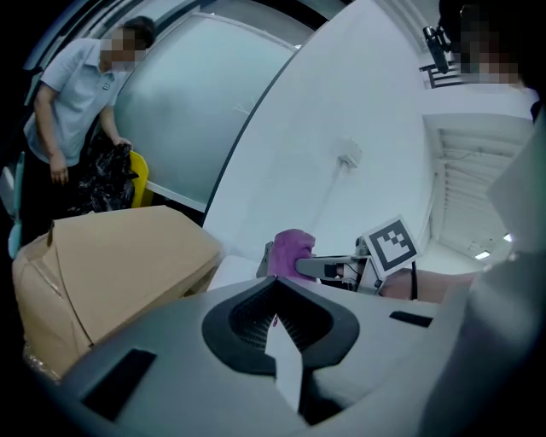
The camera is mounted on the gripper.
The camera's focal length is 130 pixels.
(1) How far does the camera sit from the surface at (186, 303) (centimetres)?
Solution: 6.1 cm
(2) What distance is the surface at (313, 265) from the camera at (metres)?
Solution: 0.202 m
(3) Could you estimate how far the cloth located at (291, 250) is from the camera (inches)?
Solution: 9.4 in
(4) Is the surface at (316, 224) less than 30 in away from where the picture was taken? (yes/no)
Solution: yes
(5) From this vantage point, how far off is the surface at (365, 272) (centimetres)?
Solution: 14.1 cm
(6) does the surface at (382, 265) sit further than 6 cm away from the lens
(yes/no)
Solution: yes
